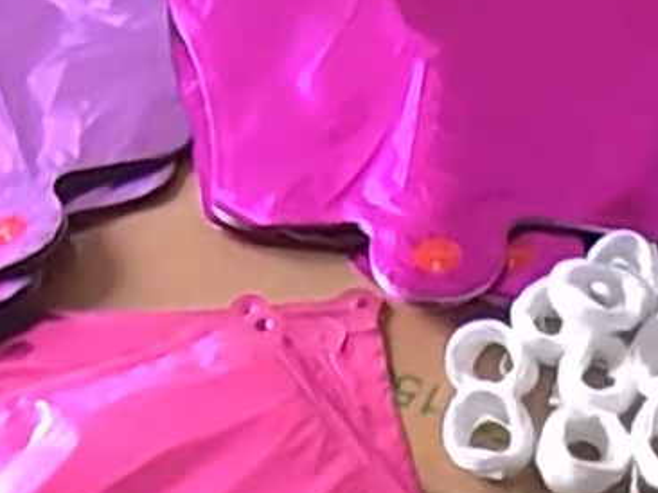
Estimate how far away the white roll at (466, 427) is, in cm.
35.1
